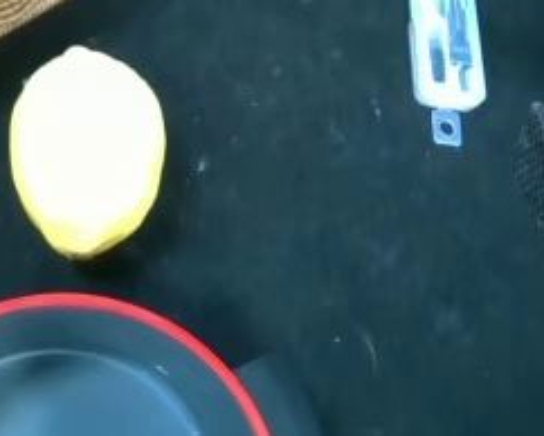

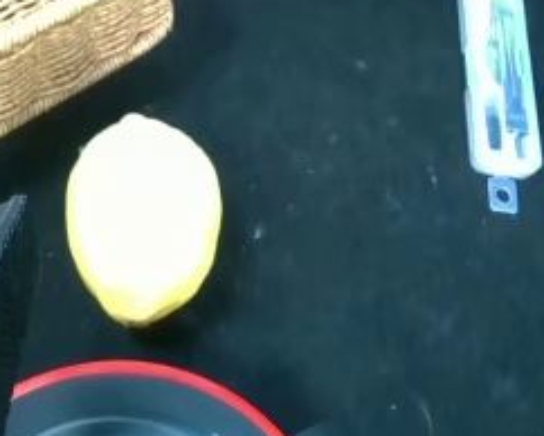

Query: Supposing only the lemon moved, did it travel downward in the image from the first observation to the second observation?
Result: Yes.
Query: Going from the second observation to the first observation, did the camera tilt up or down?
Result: Down.
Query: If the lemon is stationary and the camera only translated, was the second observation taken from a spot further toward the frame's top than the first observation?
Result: Yes.
